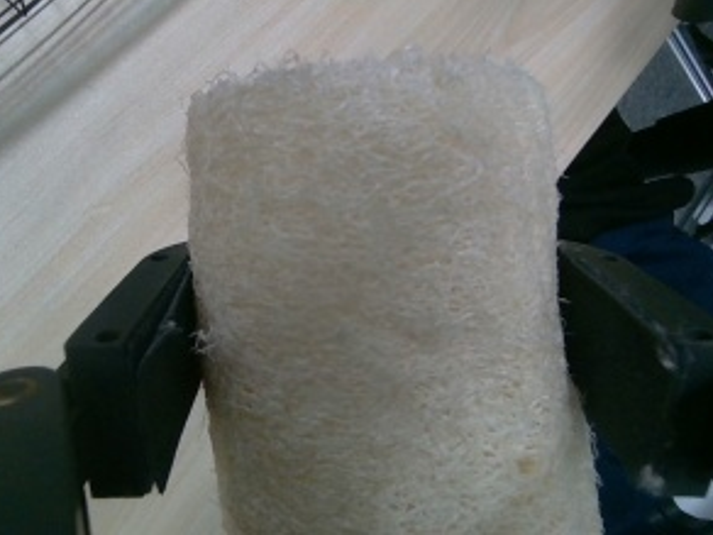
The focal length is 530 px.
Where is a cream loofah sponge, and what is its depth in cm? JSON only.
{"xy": [384, 304], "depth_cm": 7.1}
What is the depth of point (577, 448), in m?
0.08
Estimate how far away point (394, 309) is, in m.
0.07
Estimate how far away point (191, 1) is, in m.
0.20
